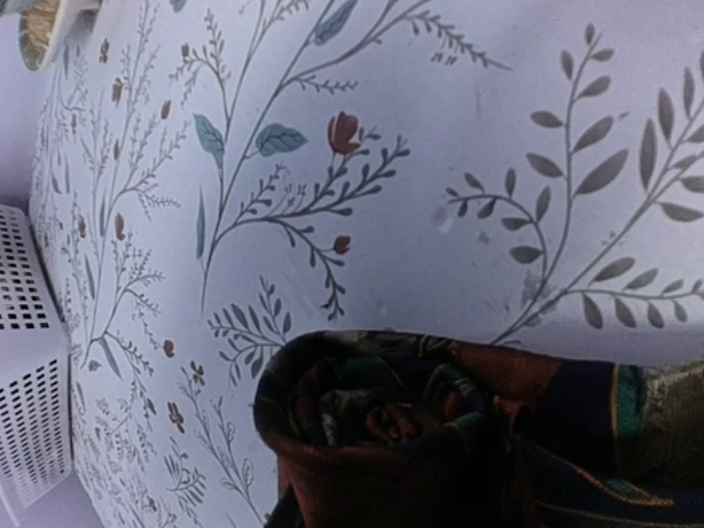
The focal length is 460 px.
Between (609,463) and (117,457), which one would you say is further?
(117,457)

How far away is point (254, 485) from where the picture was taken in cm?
17.8

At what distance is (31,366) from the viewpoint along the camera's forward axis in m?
0.30

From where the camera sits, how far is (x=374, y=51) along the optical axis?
110mm

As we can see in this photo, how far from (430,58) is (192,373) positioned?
0.539 feet

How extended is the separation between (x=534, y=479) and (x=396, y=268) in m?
0.06

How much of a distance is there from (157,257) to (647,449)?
0.660 ft

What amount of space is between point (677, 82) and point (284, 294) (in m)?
0.12

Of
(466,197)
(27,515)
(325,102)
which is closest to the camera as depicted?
(466,197)

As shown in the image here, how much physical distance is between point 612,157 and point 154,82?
0.623 ft

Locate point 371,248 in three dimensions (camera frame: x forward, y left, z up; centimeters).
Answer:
(12.0, -0.5, 0.4)

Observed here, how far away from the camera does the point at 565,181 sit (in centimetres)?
8.5

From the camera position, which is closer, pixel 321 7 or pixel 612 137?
pixel 612 137

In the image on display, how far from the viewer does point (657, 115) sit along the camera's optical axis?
0.07m

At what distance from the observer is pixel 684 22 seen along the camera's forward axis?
0.207 ft

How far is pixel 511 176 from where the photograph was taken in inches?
3.66

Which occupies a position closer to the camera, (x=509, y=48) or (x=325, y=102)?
(x=509, y=48)

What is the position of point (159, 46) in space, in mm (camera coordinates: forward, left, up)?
(181, 89, 99)

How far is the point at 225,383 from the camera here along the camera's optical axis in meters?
0.18

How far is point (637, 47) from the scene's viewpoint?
71 mm

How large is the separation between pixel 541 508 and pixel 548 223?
0.06 m

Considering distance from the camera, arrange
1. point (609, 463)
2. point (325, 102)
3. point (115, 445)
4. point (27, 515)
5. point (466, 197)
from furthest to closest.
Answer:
point (27, 515) > point (115, 445) > point (325, 102) > point (466, 197) > point (609, 463)

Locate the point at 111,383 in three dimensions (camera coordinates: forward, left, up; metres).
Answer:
(0.282, 0.168, -0.083)
